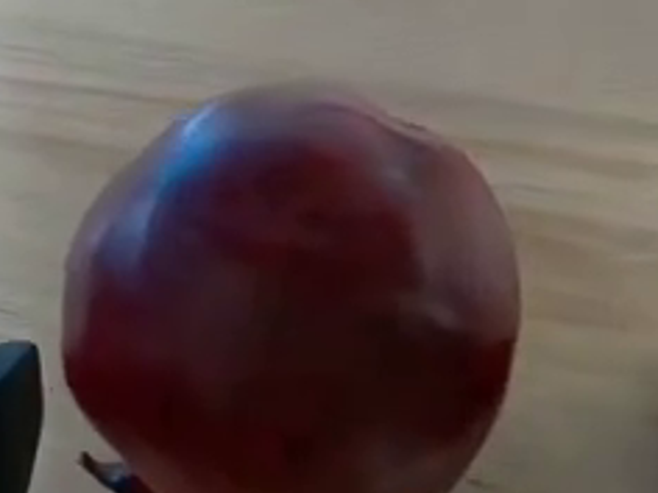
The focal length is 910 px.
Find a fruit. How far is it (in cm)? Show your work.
Location: (291, 263)
Endpoints: (72, 391), (515, 264)
Apparent span = sqrt((515 - 72)^2 + (391 - 264)^2) = 461 px
Physical span: about 4.4 cm
Distance from the camera = focal length * physical span / apparent span = 910 * 4.4 / 461 = 8.7 cm
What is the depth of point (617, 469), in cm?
11.0
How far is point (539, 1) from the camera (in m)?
0.13
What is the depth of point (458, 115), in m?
0.13
